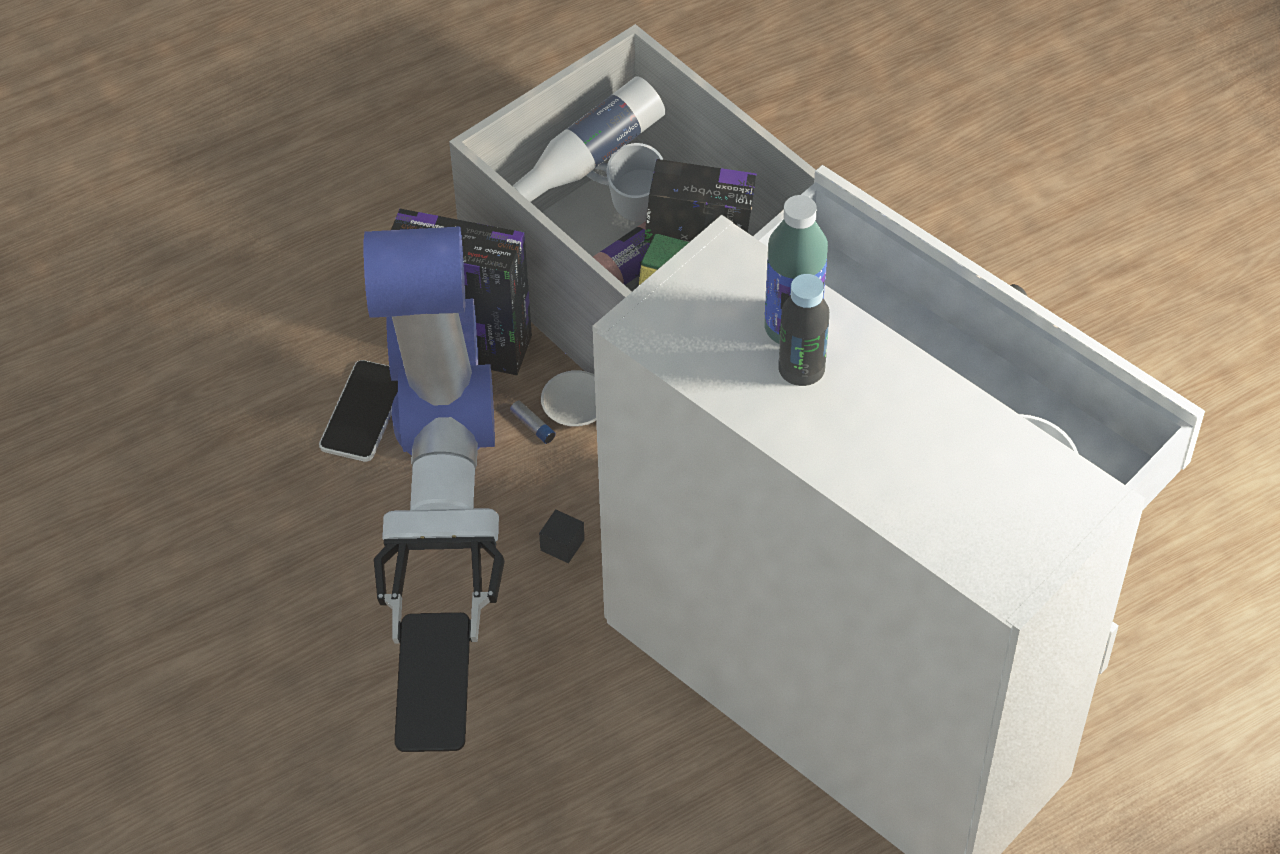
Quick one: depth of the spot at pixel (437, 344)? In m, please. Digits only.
2.67

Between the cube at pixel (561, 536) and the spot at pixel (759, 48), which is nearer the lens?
cube at pixel (561, 536)

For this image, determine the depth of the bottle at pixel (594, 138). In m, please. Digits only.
3.10

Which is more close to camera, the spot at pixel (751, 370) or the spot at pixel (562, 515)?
spot at pixel (751, 370)

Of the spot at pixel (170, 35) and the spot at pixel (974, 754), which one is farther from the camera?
spot at pixel (170, 35)

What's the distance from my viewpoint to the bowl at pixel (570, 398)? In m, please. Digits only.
3.09

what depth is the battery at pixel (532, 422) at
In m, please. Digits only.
3.05

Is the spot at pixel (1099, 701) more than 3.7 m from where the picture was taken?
Nope

